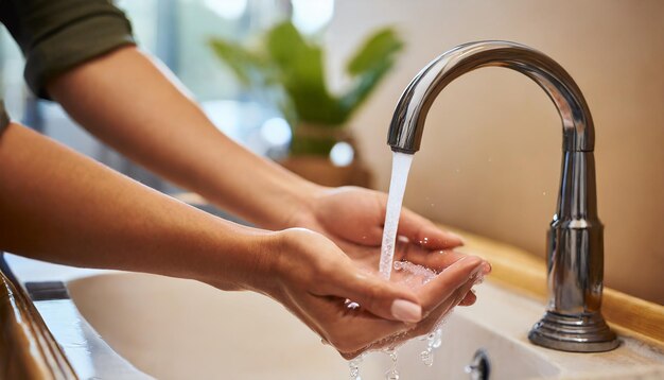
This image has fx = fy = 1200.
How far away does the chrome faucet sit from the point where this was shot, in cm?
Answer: 108 cm.
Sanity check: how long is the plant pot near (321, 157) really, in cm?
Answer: 13 cm.
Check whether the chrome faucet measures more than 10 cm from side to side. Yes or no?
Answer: Yes.
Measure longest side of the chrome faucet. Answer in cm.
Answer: 30 cm.
